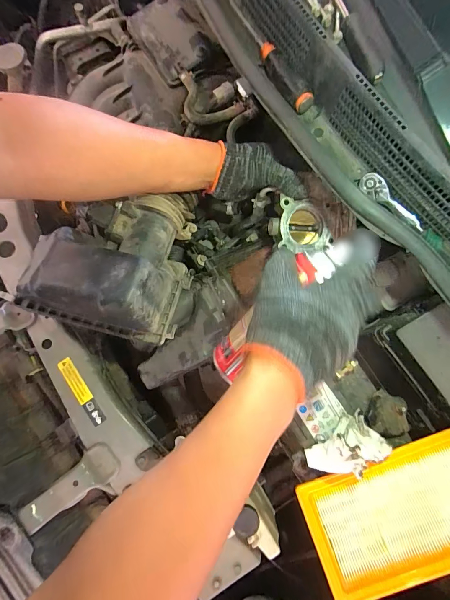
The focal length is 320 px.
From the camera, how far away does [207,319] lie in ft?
1.413

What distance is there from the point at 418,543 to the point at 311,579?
27.6cm

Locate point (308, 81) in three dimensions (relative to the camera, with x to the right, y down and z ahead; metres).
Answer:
(0.103, -0.270, 0.393)

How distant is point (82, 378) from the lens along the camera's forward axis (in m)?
0.475

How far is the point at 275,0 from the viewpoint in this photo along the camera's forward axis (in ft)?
1.271

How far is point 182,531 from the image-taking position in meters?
0.212

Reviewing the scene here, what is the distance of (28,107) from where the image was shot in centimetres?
28.6

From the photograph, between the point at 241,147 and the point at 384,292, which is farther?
the point at 384,292

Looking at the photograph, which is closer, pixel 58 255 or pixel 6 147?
pixel 6 147

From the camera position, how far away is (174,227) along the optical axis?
428 millimetres

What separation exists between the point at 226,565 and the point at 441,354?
0.405 meters

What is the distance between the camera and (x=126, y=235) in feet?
1.326

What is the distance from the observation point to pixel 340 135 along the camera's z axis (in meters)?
0.399

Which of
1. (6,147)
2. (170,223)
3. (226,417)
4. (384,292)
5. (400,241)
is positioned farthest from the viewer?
(384,292)

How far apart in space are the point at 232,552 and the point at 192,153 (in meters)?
0.543

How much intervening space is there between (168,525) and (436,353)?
13.59 inches

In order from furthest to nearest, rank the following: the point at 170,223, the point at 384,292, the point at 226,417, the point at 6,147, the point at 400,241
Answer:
the point at 384,292 → the point at 170,223 → the point at 400,241 → the point at 6,147 → the point at 226,417

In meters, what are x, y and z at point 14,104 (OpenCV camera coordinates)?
(-0.186, -0.172, 0.280)

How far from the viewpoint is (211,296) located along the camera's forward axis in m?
0.437

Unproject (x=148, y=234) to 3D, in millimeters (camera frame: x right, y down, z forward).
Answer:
(-95, -83, 398)

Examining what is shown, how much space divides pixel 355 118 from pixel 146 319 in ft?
1.126

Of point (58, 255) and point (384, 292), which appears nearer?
point (58, 255)

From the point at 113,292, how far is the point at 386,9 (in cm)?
44.2
